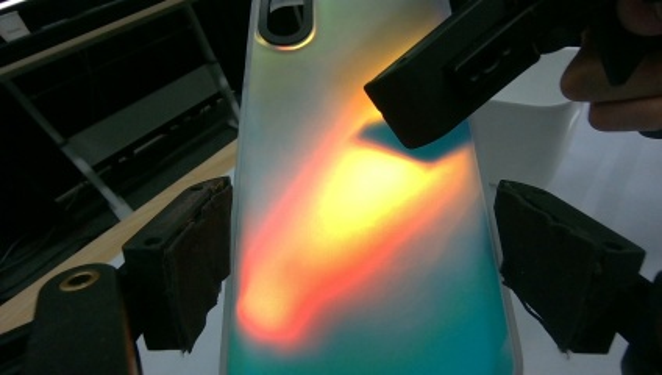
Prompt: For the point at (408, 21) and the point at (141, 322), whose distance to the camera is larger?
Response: The point at (408, 21)

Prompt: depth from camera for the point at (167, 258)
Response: 64 mm

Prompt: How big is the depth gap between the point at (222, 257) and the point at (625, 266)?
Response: 22 mm

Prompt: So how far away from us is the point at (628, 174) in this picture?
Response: 290 mm

